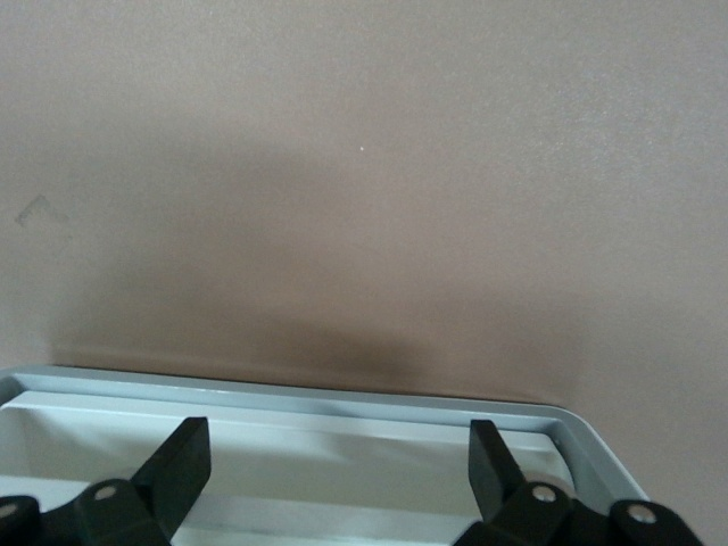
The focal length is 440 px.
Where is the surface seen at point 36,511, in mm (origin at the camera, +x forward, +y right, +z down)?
(103, -78, 55)

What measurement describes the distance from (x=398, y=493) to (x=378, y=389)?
0.05 m

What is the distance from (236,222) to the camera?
198 millimetres

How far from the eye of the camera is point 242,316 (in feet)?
0.69

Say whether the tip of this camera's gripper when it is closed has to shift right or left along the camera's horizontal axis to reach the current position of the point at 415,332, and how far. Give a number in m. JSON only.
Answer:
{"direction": "right", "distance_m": 0.033}

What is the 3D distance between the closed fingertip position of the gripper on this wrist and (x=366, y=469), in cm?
4.6

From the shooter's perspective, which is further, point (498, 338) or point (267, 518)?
point (498, 338)

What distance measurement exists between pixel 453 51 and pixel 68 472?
0.25 meters

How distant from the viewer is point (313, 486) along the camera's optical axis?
0.20 m

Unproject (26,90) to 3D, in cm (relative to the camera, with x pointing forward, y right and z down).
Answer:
(18.8, -14.6, -8.1)

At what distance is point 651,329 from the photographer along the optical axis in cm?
20.1

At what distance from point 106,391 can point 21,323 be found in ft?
0.20

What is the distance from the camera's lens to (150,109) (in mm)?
187

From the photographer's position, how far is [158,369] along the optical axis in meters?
0.22

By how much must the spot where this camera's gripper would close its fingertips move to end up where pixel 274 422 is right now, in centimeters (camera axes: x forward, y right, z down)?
(3.4, -3.1, 0.3)

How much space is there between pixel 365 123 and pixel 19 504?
0.534 ft

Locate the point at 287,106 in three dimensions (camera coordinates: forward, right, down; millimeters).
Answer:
(183, -33, -71)

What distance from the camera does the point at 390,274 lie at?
0.20m

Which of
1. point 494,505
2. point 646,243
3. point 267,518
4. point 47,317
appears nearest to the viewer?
point 494,505

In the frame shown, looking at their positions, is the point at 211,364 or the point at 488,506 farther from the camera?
the point at 211,364

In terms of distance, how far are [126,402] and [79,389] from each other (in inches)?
1.02

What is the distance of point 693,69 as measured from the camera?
0.557 feet

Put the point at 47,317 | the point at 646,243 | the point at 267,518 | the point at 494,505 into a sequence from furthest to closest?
the point at 47,317, the point at 646,243, the point at 267,518, the point at 494,505

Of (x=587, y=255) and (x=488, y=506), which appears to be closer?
(x=488, y=506)

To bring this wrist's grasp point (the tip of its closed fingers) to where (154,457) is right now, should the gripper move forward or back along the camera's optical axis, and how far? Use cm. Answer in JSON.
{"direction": "back", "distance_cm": 4.1}

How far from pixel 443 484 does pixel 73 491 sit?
6.14 inches

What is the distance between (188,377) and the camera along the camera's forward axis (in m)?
0.22
